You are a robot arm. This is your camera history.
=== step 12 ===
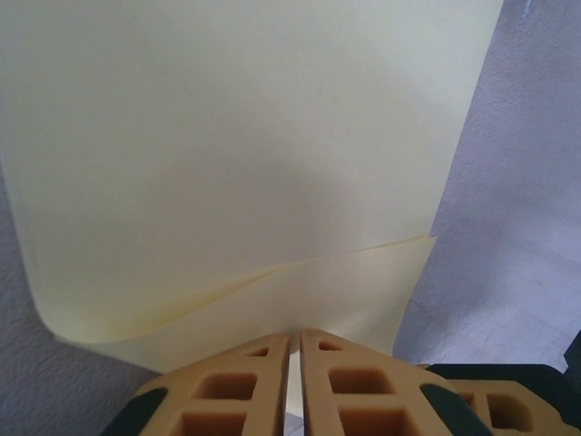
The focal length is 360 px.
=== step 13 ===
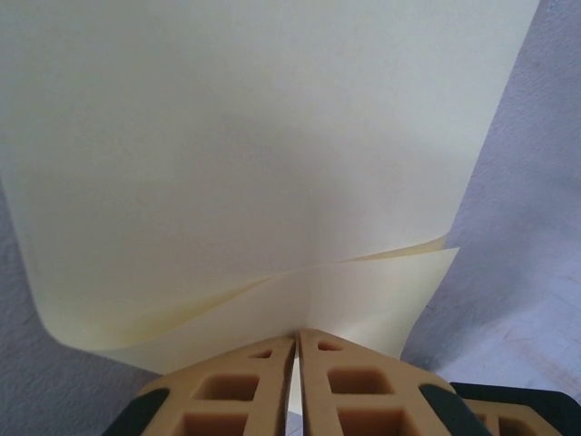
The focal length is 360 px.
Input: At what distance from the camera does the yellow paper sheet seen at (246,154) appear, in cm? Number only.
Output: 6.1
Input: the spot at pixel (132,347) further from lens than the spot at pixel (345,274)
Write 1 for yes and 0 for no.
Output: 0
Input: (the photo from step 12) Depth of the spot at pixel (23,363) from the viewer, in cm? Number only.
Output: 5.7
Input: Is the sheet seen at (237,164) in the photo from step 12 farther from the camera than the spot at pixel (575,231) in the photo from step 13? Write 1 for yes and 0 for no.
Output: 0
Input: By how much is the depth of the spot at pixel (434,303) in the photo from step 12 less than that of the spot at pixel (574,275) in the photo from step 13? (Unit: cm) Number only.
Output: 6.3
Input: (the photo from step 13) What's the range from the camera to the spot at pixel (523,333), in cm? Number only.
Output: 20.2
